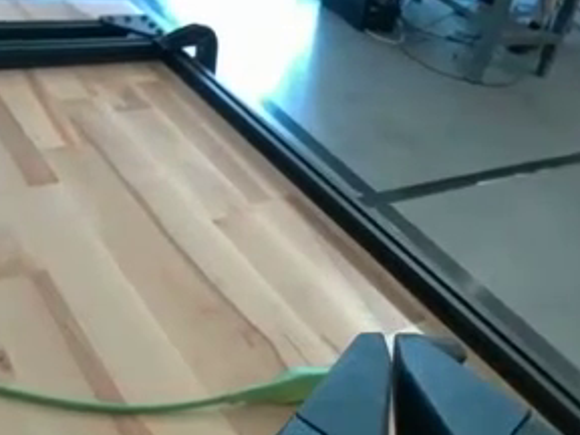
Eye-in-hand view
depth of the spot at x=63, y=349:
0.392m
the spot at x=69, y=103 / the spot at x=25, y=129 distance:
0.063m
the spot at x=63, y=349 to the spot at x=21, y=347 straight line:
0.023m
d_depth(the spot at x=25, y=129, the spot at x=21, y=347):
0.194m
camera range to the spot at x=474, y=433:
0.068m
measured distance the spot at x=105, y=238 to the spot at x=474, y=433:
0.441m
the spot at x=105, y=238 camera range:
0.482m
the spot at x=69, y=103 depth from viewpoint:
0.633m
